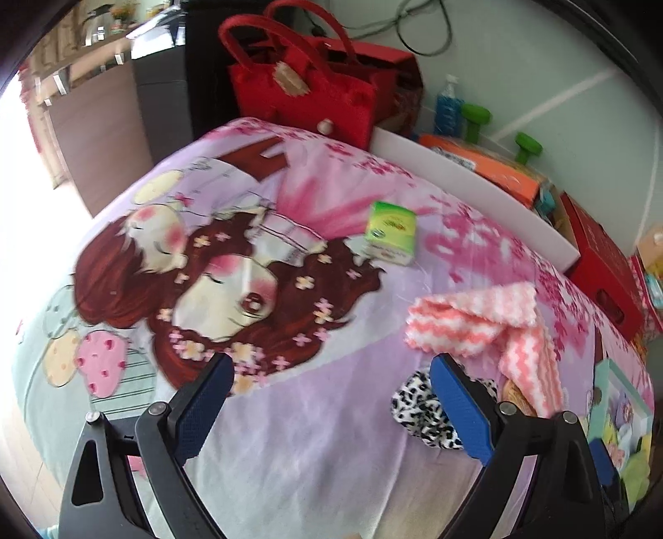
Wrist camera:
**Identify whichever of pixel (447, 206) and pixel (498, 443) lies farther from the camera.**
Pixel (447, 206).

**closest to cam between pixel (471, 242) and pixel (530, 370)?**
Pixel (530, 370).

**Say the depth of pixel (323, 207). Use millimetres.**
267mm.

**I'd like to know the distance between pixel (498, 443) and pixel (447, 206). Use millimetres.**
317mm.

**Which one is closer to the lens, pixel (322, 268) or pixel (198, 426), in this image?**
Pixel (198, 426).

